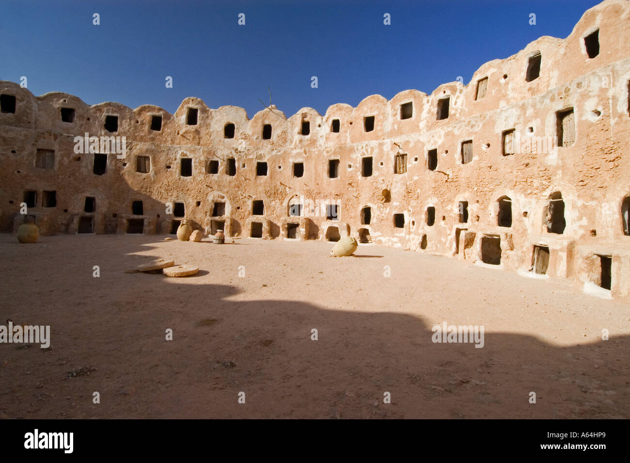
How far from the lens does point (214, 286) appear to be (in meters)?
9.17

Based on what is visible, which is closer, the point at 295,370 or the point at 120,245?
the point at 295,370

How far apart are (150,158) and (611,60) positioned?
2654 centimetres

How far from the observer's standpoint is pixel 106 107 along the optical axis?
22.9 meters

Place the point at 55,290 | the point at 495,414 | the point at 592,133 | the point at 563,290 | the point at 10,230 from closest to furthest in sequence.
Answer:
the point at 495,414 → the point at 55,290 → the point at 563,290 → the point at 592,133 → the point at 10,230

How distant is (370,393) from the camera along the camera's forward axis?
13.2ft

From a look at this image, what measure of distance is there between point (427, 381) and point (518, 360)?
1868 mm

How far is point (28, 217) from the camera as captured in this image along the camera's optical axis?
16.4 metres

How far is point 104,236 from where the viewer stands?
19.2 m

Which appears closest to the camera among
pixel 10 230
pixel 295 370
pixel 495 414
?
pixel 495 414

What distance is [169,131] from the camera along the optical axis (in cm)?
2411

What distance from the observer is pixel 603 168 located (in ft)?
35.9

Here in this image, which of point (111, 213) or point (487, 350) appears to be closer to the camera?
point (487, 350)

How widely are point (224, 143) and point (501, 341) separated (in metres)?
23.7

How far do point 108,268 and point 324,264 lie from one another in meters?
7.89

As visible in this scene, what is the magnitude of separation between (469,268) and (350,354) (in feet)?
33.5

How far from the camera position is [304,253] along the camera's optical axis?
15.6m

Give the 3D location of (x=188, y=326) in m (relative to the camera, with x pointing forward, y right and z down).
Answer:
(6.25, -2.60, 1.95)

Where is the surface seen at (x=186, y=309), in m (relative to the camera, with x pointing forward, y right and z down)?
(7.17, -3.04, 1.85)

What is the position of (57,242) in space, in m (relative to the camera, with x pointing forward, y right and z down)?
(15.26, -12.97, 0.55)

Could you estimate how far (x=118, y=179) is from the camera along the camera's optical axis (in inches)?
883

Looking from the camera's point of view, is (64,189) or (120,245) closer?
(120,245)
